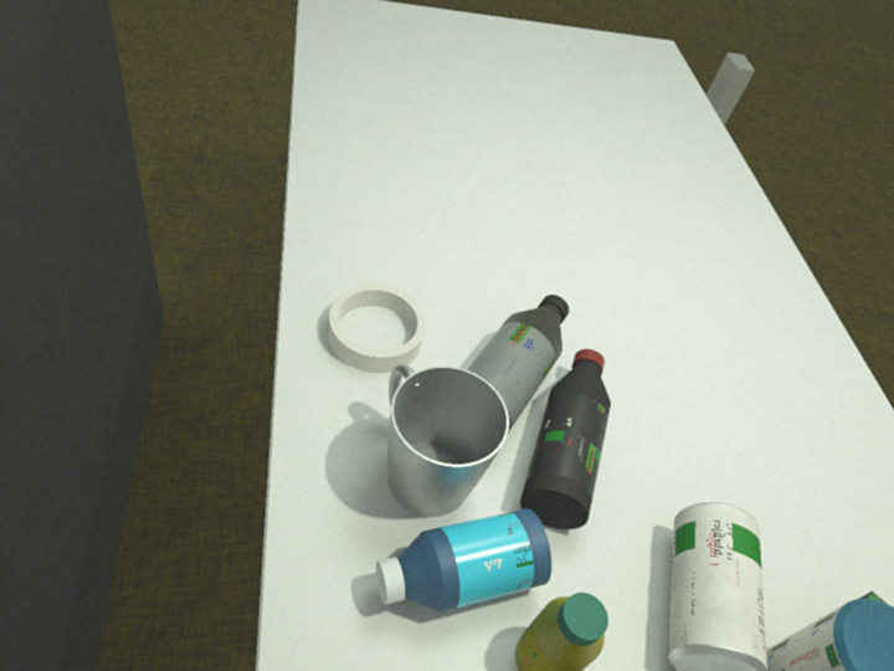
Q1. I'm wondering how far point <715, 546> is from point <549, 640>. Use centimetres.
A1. 16.1 cm

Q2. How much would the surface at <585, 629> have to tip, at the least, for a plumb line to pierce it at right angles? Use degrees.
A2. 0 deg

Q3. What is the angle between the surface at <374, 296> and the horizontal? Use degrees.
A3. 88 deg

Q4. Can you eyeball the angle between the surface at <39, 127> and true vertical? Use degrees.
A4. 0 deg

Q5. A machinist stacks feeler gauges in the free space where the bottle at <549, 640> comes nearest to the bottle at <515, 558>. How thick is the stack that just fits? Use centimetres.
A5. 2.1 cm

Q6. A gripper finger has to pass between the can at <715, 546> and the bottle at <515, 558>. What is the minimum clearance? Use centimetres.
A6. 9.6 cm

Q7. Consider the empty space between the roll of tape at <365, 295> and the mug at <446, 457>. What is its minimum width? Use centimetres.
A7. 4.8 cm

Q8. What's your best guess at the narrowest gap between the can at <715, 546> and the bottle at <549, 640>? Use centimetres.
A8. 6.3 cm

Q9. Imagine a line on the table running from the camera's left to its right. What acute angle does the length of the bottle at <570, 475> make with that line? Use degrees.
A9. 72 deg

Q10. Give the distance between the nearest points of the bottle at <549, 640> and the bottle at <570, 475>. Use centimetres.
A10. 8.0 cm

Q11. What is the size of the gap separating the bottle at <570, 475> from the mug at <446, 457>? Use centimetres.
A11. 3.6 cm

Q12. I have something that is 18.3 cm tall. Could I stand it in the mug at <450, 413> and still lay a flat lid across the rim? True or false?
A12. false

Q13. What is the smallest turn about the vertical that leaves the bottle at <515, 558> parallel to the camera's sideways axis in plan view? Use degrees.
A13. 18 deg

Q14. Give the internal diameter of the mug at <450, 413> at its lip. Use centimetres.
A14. 8.6 cm

